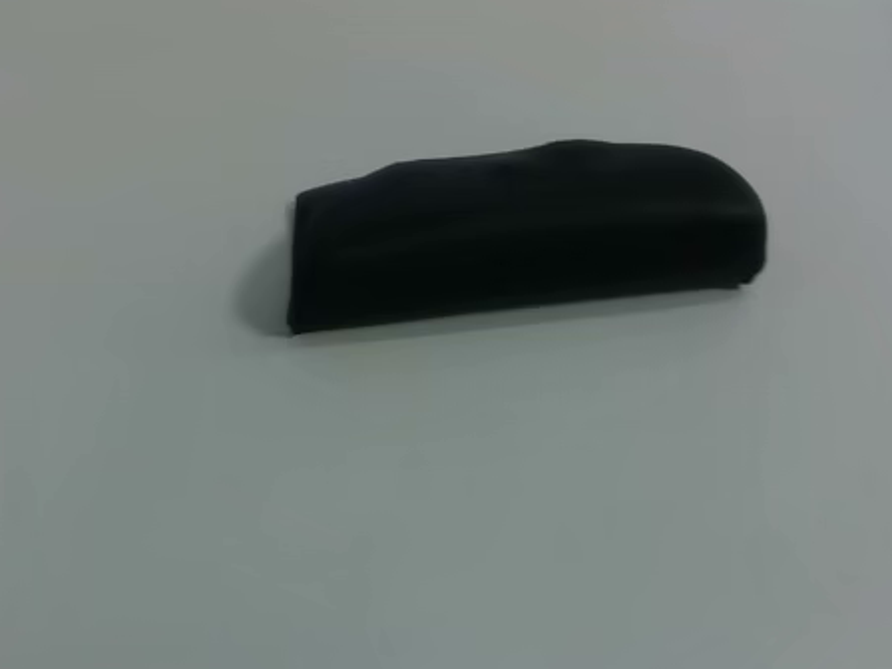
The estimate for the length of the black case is 18.7 cm.
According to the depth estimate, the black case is 44.0 cm from the camera.
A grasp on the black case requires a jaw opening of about 5.9 cm.
